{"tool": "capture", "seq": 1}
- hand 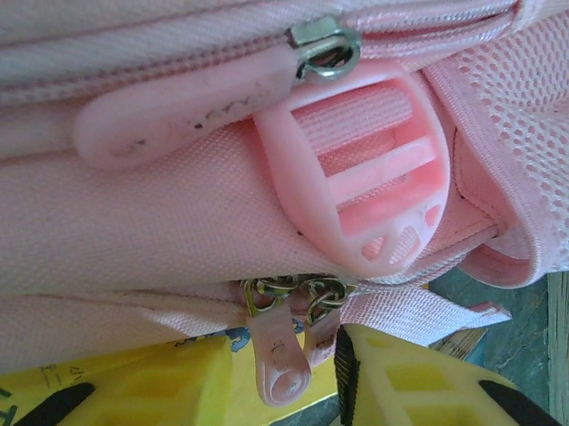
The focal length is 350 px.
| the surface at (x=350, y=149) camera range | 0.068 m |
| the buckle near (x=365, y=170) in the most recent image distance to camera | 0.066 m |
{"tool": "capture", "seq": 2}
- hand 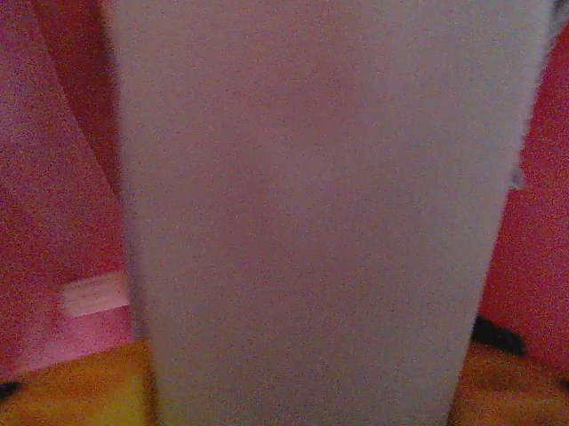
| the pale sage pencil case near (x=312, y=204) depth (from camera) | 0.054 m |
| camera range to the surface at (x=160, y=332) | 0.068 m |
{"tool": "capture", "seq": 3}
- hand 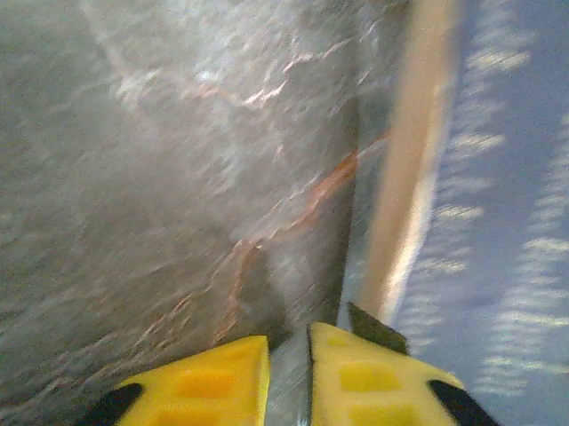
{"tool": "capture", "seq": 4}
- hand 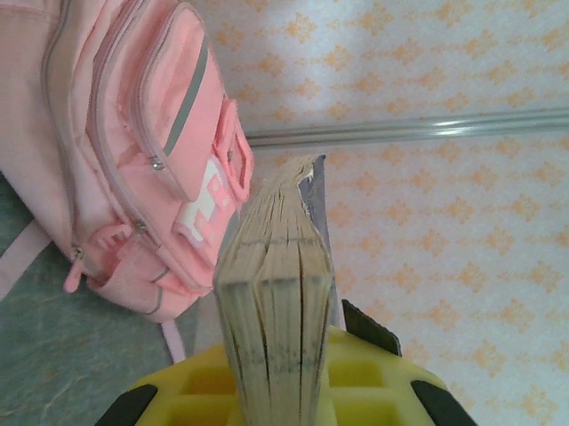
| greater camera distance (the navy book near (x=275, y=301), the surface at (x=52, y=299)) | The surface at (x=52, y=299) |
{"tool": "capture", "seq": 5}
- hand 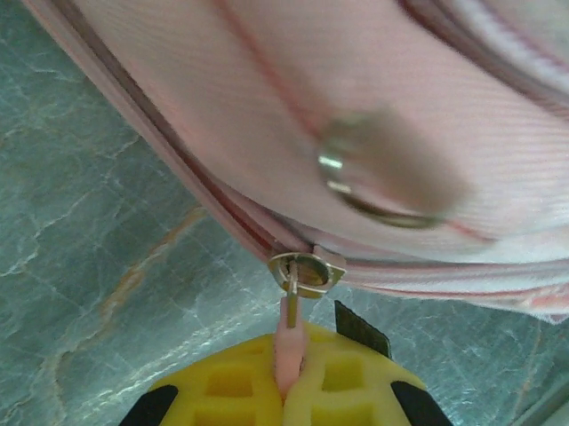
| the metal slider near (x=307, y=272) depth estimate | 0.083 m |
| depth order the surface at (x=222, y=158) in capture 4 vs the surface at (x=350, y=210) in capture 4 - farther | The surface at (x=350, y=210) in capture 4 |
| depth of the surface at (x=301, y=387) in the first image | 0.089 m |
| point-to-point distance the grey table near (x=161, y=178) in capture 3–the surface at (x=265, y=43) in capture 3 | 0.035 m |
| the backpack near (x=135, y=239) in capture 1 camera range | 0.059 m |
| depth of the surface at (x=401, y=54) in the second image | 0.049 m |
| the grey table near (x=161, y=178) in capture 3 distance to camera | 0.067 m |
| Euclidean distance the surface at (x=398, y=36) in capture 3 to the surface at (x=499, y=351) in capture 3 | 0.117 m |
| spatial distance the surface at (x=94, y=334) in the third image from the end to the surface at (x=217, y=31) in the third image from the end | 0.063 m |
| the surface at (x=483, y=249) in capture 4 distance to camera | 0.677 m |
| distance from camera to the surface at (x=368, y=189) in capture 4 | 0.768 m |
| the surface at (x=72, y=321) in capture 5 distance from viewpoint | 0.114 m |
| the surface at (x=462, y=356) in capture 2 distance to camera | 0.063 m |
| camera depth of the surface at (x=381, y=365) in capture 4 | 0.068 m |
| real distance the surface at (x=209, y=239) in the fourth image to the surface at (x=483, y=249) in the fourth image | 0.534 m |
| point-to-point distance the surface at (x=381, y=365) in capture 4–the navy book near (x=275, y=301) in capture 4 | 0.031 m |
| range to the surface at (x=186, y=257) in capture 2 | 0.061 m |
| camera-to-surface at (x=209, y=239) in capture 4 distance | 0.468 m |
